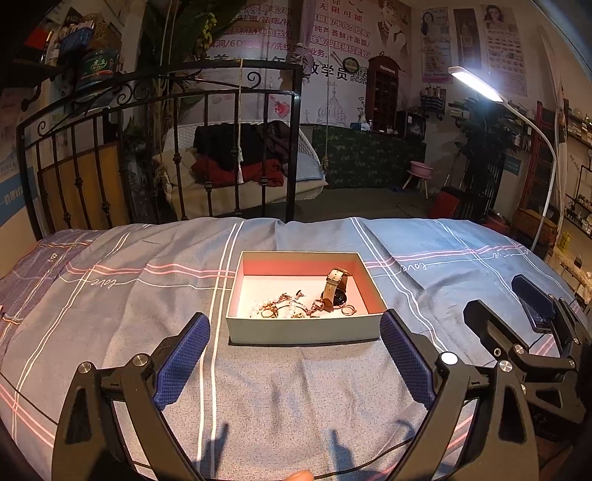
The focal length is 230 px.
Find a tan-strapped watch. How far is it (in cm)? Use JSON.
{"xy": [337, 276], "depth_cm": 30.8}
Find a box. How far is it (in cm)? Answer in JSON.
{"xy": [263, 274], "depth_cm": 38.5}
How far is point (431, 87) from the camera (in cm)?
221.6
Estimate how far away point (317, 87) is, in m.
2.23
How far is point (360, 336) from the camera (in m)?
0.27
